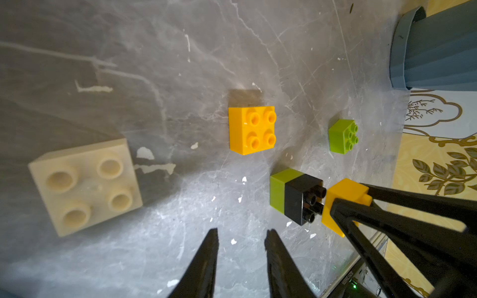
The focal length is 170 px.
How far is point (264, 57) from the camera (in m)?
0.139
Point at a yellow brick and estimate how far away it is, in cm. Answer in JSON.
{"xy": [250, 121], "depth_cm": 11.3}
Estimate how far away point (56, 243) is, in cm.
8.3
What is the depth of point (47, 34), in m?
0.071
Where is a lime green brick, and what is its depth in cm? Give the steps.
Position in the image: (341, 132)
Edges: (342, 119), (344, 154)
Span in pixels = √((344 − 342)² + (154 − 119)²) = 35 px
Real span ≈ 4.4 cm
Distance = focal length × real span ÷ span in pixels = 170 × 4.4 ÷ 35 = 21.4 cm
